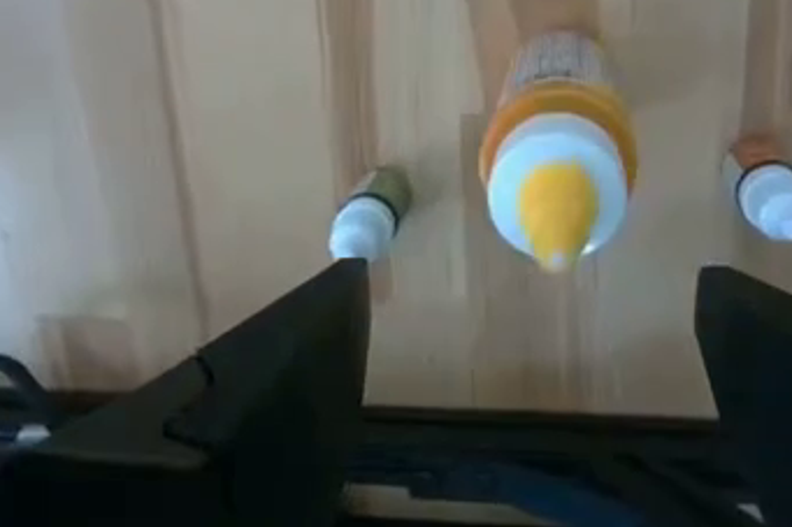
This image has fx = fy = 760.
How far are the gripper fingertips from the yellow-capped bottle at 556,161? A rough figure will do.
Around 0.04 metres.
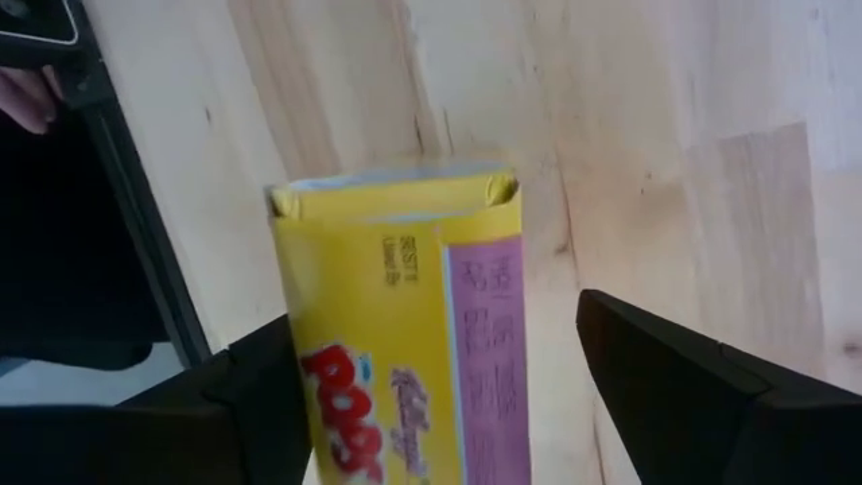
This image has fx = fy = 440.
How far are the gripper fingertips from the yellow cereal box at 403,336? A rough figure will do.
Around 0.05 metres.
